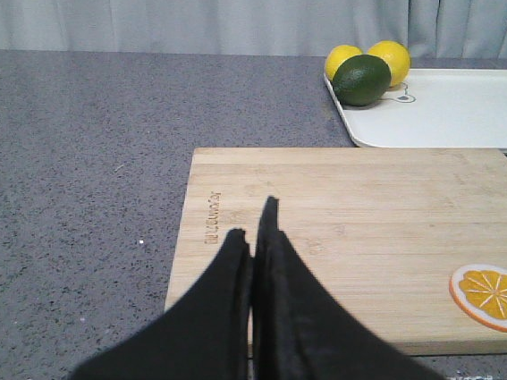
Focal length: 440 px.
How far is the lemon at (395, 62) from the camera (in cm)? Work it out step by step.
Actual size ≈ 6.4 cm
Opposite edges: (380, 41), (405, 77)
Size in the image = √((405 - 380)² + (77 - 41)²) = 44 px
Distance = focal length · actual size / size in the image = 440 · 6.4 / 44 = 64.0 cm
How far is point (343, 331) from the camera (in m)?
0.073
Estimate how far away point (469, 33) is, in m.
0.796
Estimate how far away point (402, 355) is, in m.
0.066
